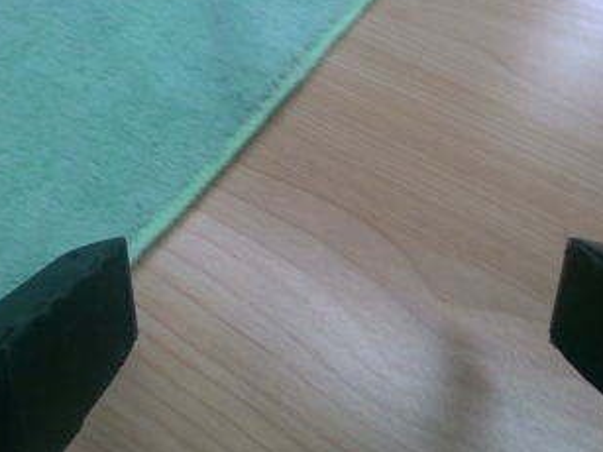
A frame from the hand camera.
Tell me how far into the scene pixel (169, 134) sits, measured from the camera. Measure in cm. 15.5
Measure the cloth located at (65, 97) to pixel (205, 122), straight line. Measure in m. 0.057
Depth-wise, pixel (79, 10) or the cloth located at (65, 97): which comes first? cloth located at (65, 97)
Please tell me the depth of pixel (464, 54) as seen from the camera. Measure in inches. 6.9
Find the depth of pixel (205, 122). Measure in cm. 15.8
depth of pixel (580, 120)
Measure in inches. 6.2
